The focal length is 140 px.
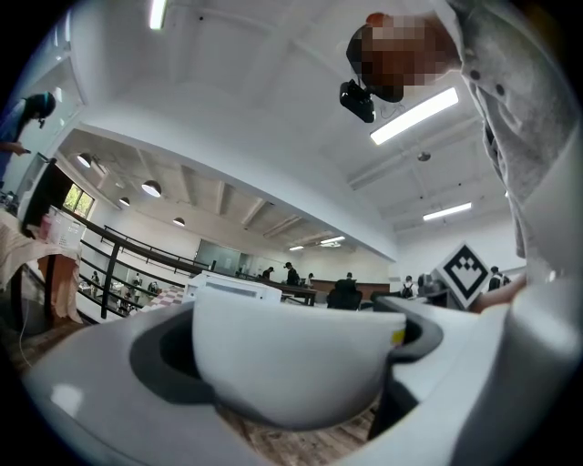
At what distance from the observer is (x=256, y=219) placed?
6148 millimetres

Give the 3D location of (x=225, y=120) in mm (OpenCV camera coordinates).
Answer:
(-1068, -1771, 1676)

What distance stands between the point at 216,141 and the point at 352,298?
9.020 ft

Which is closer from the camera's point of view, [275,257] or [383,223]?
[383,223]

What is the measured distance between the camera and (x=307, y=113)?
6.317ft

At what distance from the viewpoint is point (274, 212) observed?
5333 mm

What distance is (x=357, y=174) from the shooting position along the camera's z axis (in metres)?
2.911

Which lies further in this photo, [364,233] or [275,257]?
[275,257]

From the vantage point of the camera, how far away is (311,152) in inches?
101.40

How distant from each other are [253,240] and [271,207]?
7.618 feet

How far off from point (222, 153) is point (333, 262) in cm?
557.9

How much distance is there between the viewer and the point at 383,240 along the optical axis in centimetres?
353.7

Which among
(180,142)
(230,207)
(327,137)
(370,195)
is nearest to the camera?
(180,142)

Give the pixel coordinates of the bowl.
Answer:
(296,359)

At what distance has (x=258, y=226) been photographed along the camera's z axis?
6509 millimetres

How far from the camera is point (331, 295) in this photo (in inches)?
70.55

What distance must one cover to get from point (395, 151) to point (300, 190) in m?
2.105

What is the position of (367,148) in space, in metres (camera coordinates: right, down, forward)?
(1.461, -1.650, 2.258)
